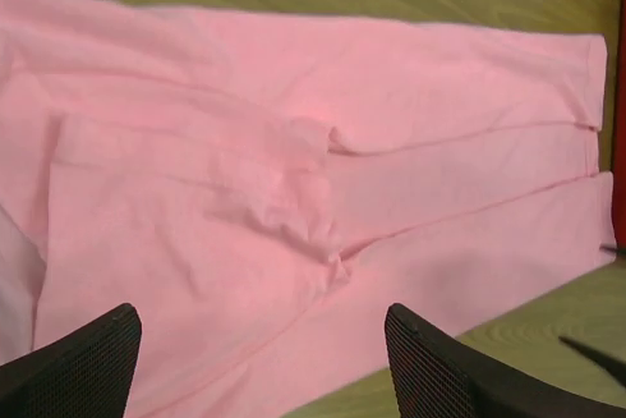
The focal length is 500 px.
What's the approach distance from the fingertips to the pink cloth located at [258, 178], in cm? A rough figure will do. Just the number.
15
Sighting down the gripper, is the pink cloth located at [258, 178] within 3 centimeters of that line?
no
